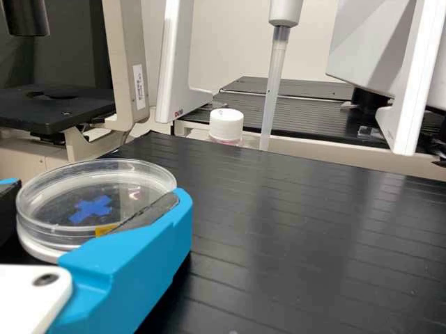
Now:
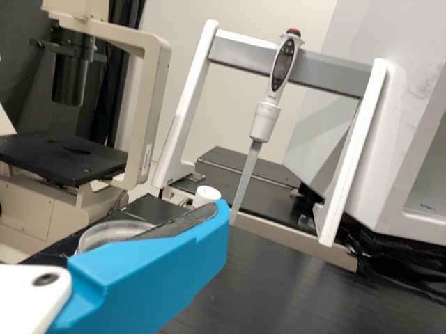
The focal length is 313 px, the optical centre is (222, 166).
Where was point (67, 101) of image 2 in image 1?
[30, 32]
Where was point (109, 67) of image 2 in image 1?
hidden
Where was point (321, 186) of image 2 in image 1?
[384, 83]
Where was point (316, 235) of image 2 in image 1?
[386, 146]
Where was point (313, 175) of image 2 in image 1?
[372, 69]
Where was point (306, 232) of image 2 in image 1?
[370, 145]
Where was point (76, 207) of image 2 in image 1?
[69, 160]
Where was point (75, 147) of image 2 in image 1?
[62, 93]
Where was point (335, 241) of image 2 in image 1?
[417, 149]
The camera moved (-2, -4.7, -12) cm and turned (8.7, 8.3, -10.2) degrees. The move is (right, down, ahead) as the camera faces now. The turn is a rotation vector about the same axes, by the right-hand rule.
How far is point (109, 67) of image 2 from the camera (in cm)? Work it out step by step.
Same point in image 1: hidden, so can't triangulate
Estimated depth ≈ 120.0 cm
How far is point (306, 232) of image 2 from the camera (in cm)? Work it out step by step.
Same point in image 1: (370, 145)
Lens distortion: small
Corrected for the turn = (370, 145) rotated by (-8.7, -8.3, 10.2) degrees = (316, 214)
Shift in y = 214 - 232 = -18 px
Pixels from centre = 214 - 166 = 48 px
Depth = (focal length · move down - pixels from centre · move ahead) / shift = (313 · (-4.7) - 48 · (-12)) / (-18) = (-1471.1 - (-576)) / (-18) = -895.1 / (-18) = 49.7 cm
